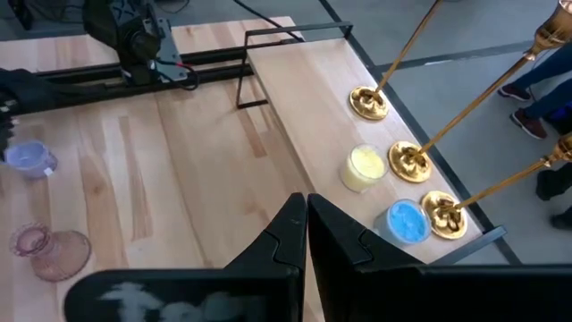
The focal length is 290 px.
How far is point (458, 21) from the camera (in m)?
2.738
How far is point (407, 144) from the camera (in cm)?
44.0
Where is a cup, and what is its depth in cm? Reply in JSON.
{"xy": [30, 157], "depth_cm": 42.6}
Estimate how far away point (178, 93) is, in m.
0.585
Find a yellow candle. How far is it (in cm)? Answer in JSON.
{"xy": [362, 171], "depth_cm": 35.6}
